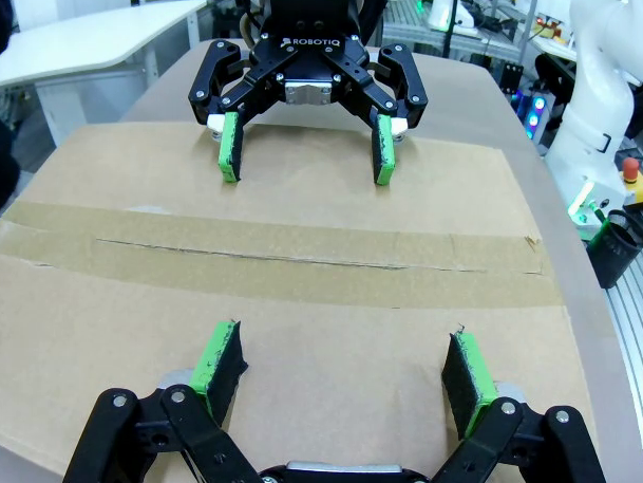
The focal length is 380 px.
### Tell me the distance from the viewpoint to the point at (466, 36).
about 52.5 in

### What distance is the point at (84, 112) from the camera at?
about 51.8 in

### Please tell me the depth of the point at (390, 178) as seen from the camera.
about 9.2 in

